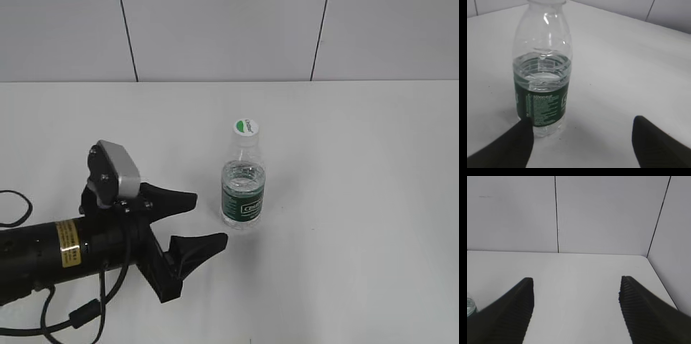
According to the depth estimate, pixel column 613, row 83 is 297 millimeters from the camera.
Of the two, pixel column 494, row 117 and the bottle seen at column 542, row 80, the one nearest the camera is the bottle seen at column 542, row 80.
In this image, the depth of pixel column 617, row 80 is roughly 307 millimeters.
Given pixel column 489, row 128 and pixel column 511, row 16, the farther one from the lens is pixel column 511, row 16.
